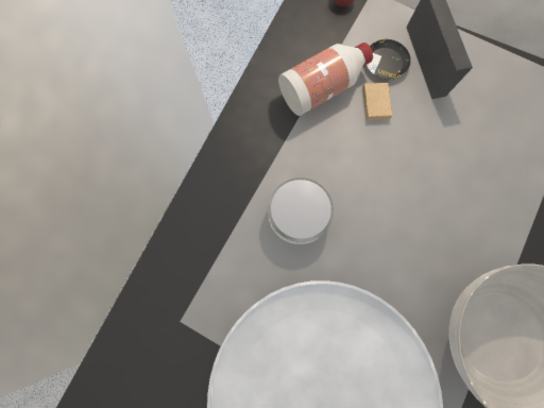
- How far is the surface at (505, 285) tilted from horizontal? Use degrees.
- about 46°
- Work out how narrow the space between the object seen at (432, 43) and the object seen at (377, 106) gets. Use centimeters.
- about 6 centimetres
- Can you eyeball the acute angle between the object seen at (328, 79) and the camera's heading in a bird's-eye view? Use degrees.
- about 59°
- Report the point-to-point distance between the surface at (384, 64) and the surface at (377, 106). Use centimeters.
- about 8 centimetres
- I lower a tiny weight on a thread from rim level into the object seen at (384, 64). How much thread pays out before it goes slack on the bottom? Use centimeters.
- about 1 centimetre
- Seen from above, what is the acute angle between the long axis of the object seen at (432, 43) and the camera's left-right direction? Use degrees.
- about 78°
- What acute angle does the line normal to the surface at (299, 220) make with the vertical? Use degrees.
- about 0°
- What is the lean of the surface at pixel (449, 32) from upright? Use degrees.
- about 90°
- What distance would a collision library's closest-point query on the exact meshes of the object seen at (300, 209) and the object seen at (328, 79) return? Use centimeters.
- about 9 centimetres
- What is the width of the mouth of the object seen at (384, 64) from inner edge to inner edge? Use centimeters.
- about 7 centimetres
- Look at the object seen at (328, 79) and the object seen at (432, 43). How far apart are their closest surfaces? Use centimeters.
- about 8 centimetres
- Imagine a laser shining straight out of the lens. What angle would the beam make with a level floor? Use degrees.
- about 77°
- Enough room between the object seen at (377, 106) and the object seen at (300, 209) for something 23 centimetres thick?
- nope
